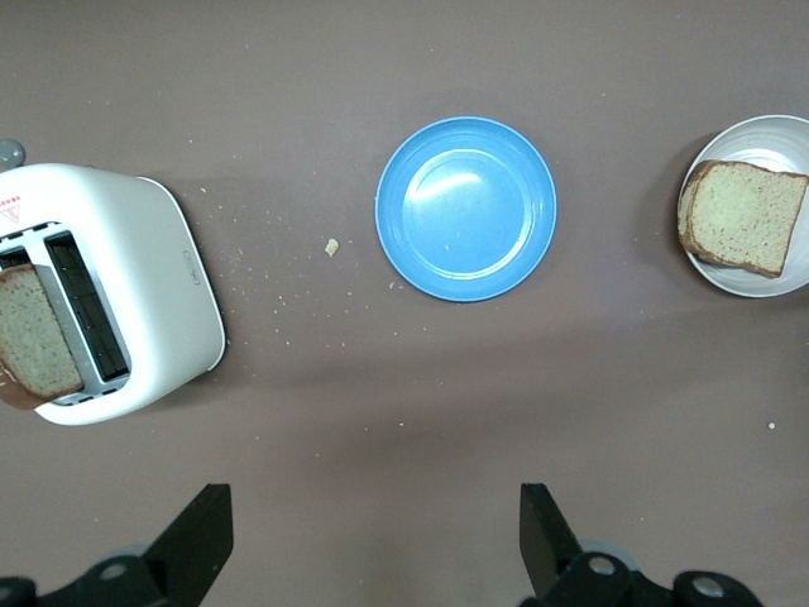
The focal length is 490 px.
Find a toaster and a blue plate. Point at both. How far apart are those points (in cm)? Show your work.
Toaster: at (105, 239), depth ≈ 40.3 cm
Blue plate: at (464, 195), depth ≈ 54.4 cm
Difference across the image ≈ 32.1 cm
Depth difference = 54.4 - 40.3 = 14.1 cm
Total distance = √(difference across the image² + depth difference²) = √(32.1² + 14.1²) = 35.1 cm
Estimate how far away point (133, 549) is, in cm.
60.9
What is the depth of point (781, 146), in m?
0.540
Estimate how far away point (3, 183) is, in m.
0.392
